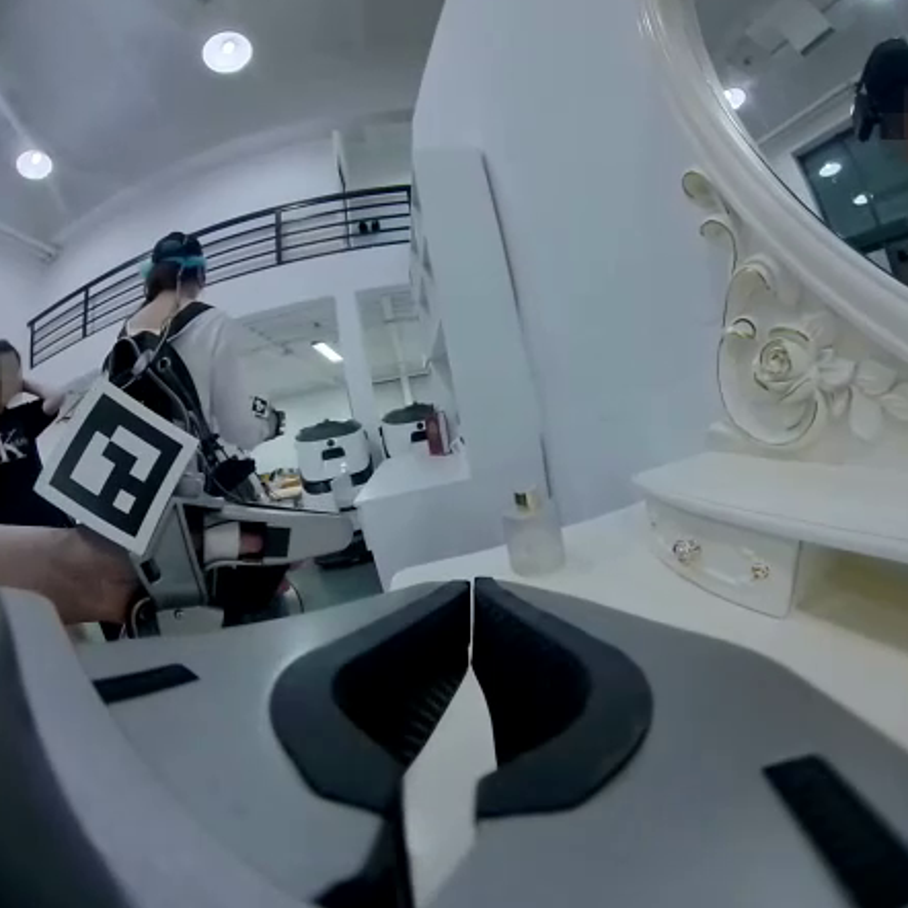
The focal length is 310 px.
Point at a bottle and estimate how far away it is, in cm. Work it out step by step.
Location: (533, 528)
Endpoints: (507, 536), (560, 528)
Apparent size = sqrt((560 - 507)^2 + (536 - 528)^2) = 54 px
Physical size ≈ 6.0 cm
Depth = focal length * physical size / apparent size = 310 * 6.0 / 54 = 34.4 cm
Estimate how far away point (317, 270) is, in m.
2.768
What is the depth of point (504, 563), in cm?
37.1
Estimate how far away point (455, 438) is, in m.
1.571
